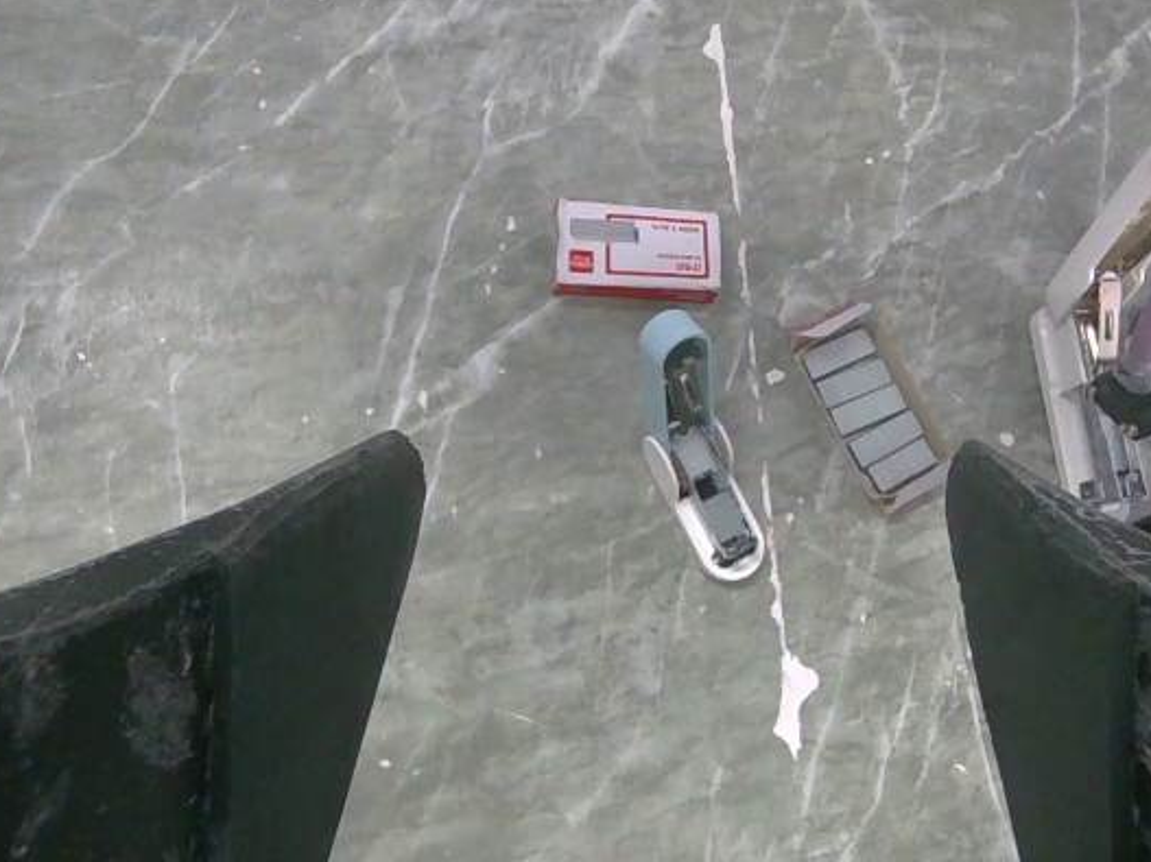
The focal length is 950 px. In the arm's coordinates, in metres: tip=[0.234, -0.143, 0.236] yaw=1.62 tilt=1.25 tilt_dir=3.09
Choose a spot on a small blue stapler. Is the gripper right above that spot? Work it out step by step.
Small blue stapler: pixel (702, 470)
Going straight down, the gripper lands at: (529, 589)
Offset right in the image ≈ 0.060 m
Offset up in the image ≈ 0.046 m
Image right, in the arm's axes = (cos(yaw), sin(yaw)) = (cos(1.62), sin(1.62)) = (-0.049, 0.999)
Image up, in the arm's axes = (-sin(yaw), cos(yaw)) = (-0.999, -0.049)
Move = offset right × image right + offset up × image up = 0.060 × (-0.049, 0.999) + 0.046 × (-0.999, -0.049) = (-0.049, 0.058) m
Target = tip + move = (0.234, -0.143) + (-0.049, 0.058) = (0.185, -0.085) m
Distance to move = √((-0.049)² + 0.058²) = 0.076 m
Lined up (within 0.02 m)? 0.076 ≥ 0.02, so no
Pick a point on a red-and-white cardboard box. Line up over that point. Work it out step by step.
Red-and-white cardboard box: pixel (638, 247)
Going straight down, the gripper lands at: (529, 589)
Offset right in the image ≈ 0.032 m
Offset up in the image ≈ 0.138 m
Image right, in the arm's axes = (cos(yaw), sin(yaw)) = (cos(1.62), sin(1.62)) = (-0.049, 0.999)
Image up, in the arm's axes = (-sin(yaw), cos(yaw)) = (-0.999, -0.049)
Move = offset right × image right + offset up × image up = 0.032 × (-0.049, 0.999) + 0.138 × (-0.999, -0.049) = (-0.139, 0.025) m
Target = tip + move = (0.234, -0.143) + (-0.139, 0.025) = (0.095, -0.118) m
Distance to move = √((-0.139)² + 0.025²) = 0.141 m
Already lined up (within 0.02 m)? 0.141 ≥ 0.02, so no
